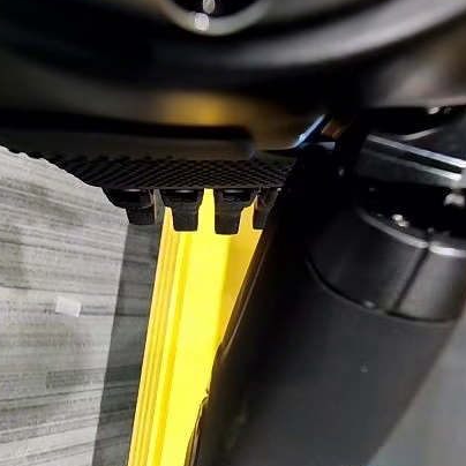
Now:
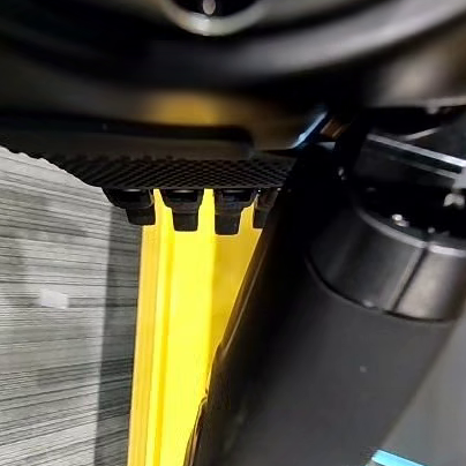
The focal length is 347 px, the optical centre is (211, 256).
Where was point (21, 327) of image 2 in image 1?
[35, 331]
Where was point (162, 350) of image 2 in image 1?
[168, 363]
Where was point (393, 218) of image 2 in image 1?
on the gripper
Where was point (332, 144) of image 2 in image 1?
on the gripper
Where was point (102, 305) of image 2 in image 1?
[112, 313]
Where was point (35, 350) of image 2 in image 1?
[45, 353]
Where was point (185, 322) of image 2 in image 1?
[191, 338]
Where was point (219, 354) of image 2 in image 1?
on the gripper
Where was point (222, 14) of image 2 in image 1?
on the gripper
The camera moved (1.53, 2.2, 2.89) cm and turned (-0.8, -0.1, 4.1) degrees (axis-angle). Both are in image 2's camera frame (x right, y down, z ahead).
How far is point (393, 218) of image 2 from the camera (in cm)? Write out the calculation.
Same point in image 1: it moves with the camera, so can't triangulate
Depth by eye ≈ 5.3 cm
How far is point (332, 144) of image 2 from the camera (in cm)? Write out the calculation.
Same point in image 1: it moves with the camera, so can't triangulate
Depth by eye ≈ 6.5 cm
